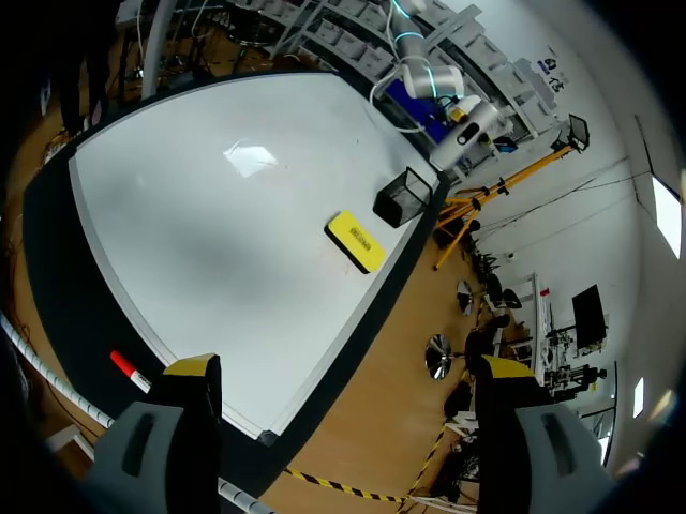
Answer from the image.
[request] Is the holder near [404, 197] too wide to fit in a gripper that opens to 50 mm?
1. Yes
2. No
[reply] 1.
[request] The holder near [404, 197] needs to end up where the eraser near [356, 241] is; how far left/right, up/down and forward/back should it go by the camera's axes?
1. 94 mm to the right, then 89 mm up, then 42 mm back
2. 94 mm to the left, then 89 mm up, then 42 mm back
3. 94 mm to the right, then 89 mm down, then 42 mm back
4. 94 mm to the left, then 89 mm down, then 42 mm back
[reply] 4.
